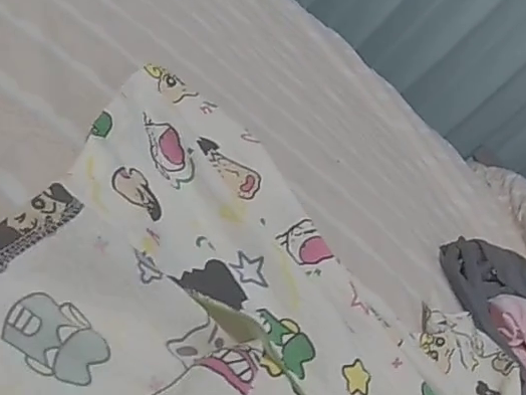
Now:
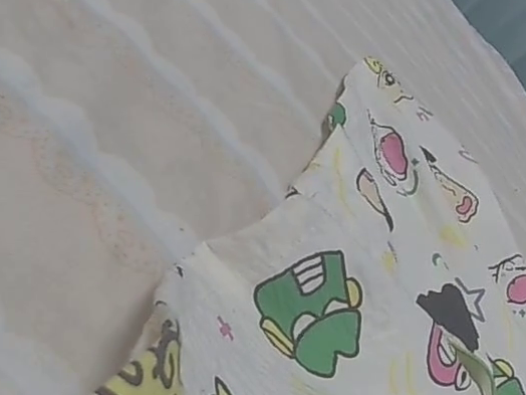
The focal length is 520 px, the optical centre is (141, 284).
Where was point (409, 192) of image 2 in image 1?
[185, 180]
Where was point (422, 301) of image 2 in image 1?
[183, 277]
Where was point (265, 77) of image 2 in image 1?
[25, 103]
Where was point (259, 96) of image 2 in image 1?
[14, 122]
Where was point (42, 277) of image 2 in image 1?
out of view
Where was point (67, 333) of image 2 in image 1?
out of view
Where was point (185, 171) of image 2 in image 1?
out of view
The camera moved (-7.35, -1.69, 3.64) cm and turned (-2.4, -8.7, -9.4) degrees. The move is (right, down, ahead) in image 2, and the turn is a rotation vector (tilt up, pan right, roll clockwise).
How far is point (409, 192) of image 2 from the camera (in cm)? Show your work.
Same point in image 1: (185, 180)
Lens distortion: too large to triangulate
Depth by eye ≈ 29.9 cm
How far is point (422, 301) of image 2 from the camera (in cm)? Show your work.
Same point in image 1: (183, 277)
Lens distortion: too large to triangulate
Depth by eye ≈ 23.1 cm
